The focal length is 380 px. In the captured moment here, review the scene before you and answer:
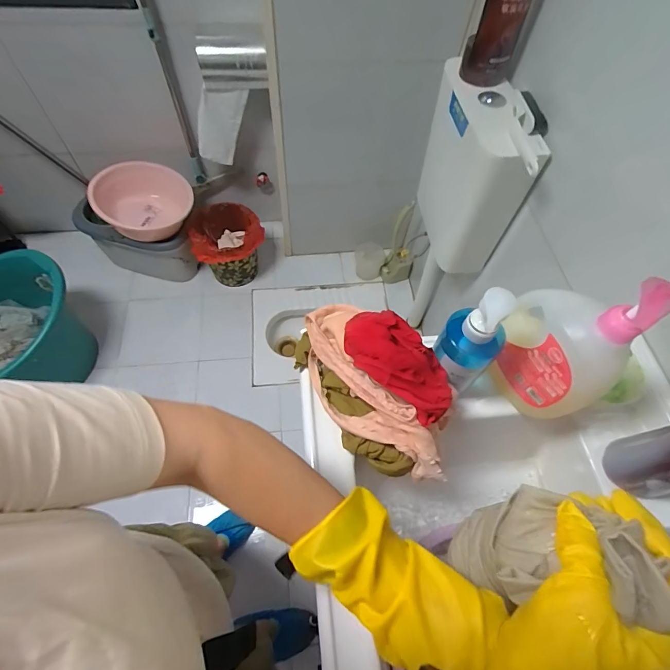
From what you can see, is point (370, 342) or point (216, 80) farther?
point (216, 80)

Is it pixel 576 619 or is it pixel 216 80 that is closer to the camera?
pixel 576 619

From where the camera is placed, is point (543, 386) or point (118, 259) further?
point (118, 259)

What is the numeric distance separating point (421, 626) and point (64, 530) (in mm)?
272

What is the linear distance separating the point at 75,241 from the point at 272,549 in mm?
1706

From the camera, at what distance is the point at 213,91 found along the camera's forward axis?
4.248 ft

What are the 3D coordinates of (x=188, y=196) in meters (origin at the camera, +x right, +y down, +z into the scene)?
(-0.628, -0.592, 1.623)

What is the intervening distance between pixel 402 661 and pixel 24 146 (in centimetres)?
197.8

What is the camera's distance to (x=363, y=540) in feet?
1.024

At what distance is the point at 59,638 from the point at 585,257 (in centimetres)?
103.5

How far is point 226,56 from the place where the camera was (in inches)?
48.21

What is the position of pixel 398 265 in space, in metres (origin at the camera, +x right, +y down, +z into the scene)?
(0.277, -0.302, 1.656)

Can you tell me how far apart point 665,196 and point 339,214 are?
1.255m

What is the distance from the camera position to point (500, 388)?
524 mm

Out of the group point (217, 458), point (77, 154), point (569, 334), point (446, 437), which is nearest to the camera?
point (217, 458)

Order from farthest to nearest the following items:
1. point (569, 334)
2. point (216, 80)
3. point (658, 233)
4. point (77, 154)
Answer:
point (77, 154) > point (216, 80) > point (658, 233) > point (569, 334)

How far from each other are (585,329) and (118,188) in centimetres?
176.5

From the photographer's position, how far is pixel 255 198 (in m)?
1.851

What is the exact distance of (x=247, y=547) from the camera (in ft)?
4.019

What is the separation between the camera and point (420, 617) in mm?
311

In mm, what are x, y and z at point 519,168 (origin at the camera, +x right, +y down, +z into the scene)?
(347, -314, 715)

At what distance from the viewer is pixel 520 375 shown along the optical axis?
48.2 cm

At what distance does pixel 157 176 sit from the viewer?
5.178 feet
